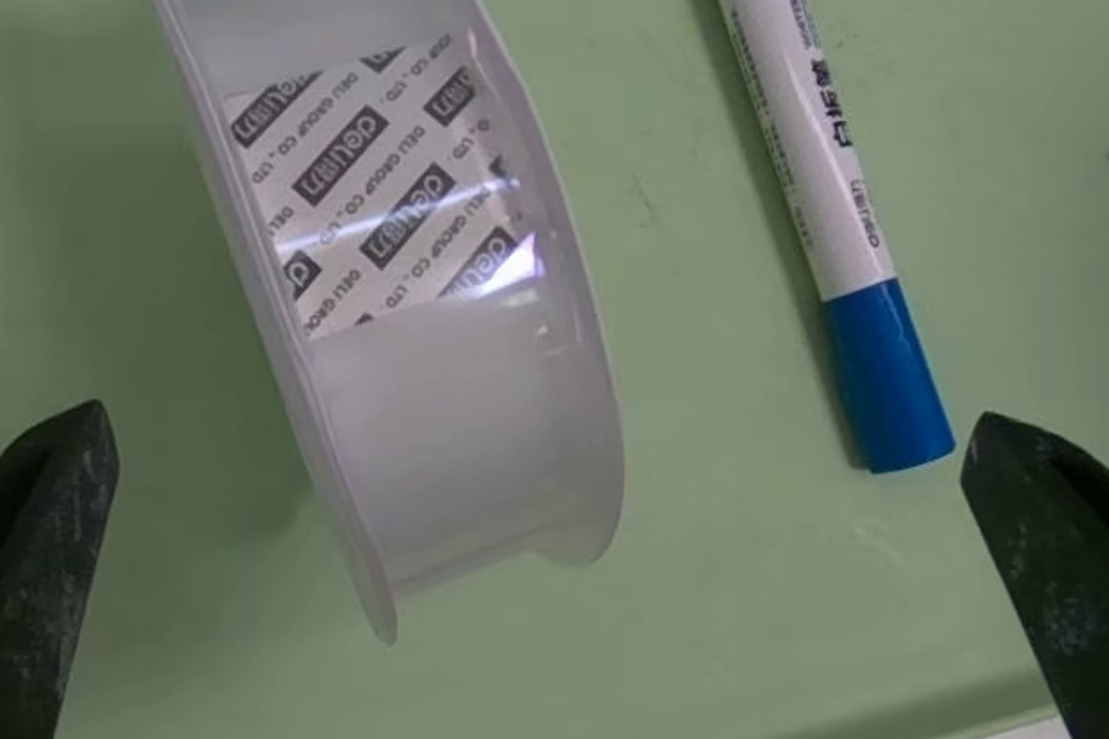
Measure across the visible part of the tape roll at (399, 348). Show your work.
Actual span ≈ 3.9 cm
Edges: (251, 303), (564, 195)
Apparent span = √((564 - 251)² + (303 - 195)²) = 331 px
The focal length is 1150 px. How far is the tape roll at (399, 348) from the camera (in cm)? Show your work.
Depth = focal length × actual span / apparent span = 1150 × 3.9 / 331 = 13.5 cm
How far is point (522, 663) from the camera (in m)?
0.235
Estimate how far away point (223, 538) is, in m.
0.226
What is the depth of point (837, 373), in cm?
24.4
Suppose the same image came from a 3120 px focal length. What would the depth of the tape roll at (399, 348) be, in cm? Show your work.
Depth = focal length × actual span / apparent span = 3120 × 3.9 / 331 = 36.8 cm
